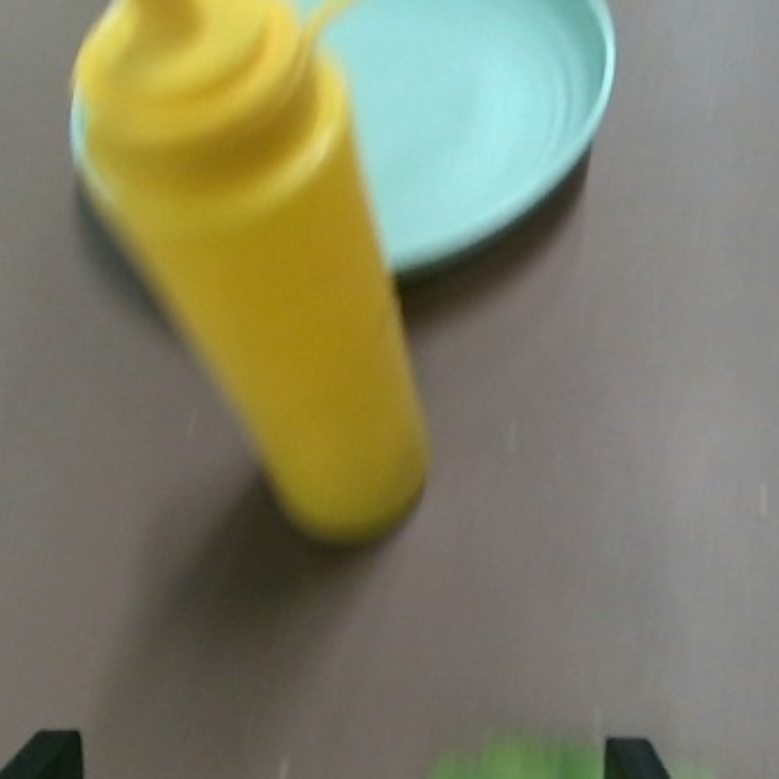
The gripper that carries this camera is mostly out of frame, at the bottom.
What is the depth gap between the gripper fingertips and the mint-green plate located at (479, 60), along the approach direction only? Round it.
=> Moving straight along its axis, the tool tip reaches the level of the mint-green plate after 8 inches.
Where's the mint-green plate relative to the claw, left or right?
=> With respect to the fingers, the mint-green plate is located on the right.
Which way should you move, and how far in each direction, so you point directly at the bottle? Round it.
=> In its own frame, the gripper should go toward the bottle by 1 inch left and 4 inches up.
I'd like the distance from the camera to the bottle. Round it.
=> From the lens, the bottle is about 5 inches away.
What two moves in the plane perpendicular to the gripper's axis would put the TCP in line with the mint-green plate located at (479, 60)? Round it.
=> In the gripper's own frame, pointing the fingers straight at the mint-green plate located at (479, 60) calls for a shift of 2 inches right and 7 inches up.
